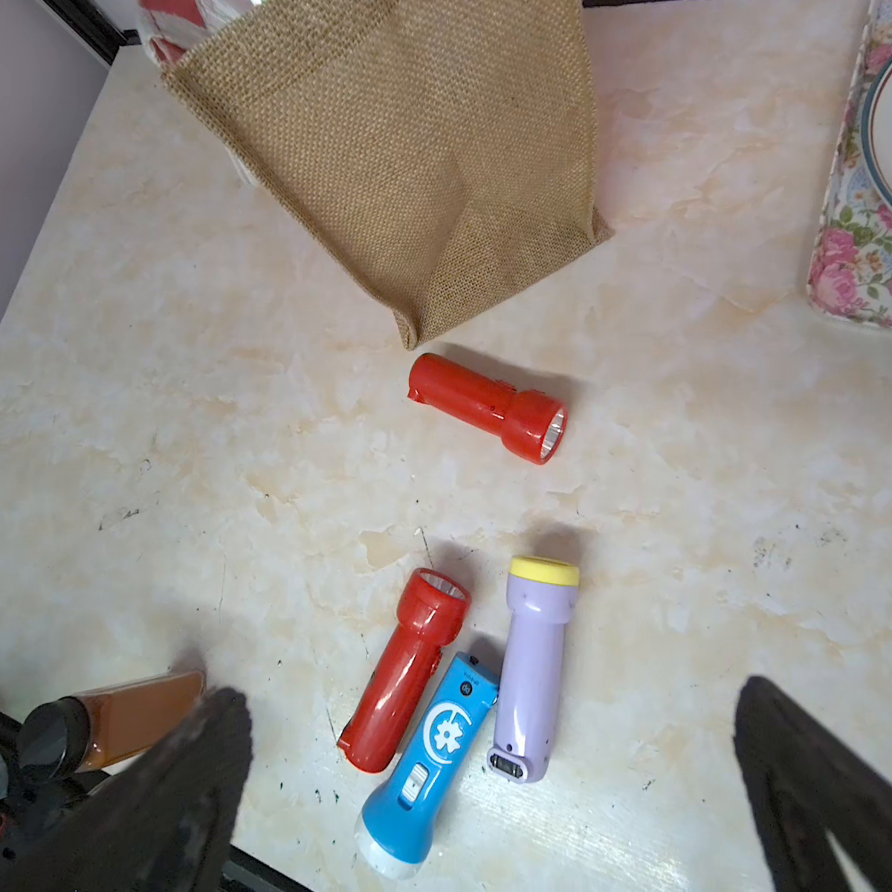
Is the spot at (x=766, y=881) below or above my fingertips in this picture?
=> below
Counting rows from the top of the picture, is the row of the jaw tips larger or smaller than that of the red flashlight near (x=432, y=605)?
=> larger
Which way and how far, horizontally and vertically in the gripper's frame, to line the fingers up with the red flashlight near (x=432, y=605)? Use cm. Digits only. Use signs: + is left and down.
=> (4, 15)
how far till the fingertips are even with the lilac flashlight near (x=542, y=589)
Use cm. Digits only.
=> 17
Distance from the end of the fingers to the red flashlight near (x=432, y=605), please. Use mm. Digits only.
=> 241
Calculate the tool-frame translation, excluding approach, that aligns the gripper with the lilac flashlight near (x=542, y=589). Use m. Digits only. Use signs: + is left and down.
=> (-0.03, 0.13)
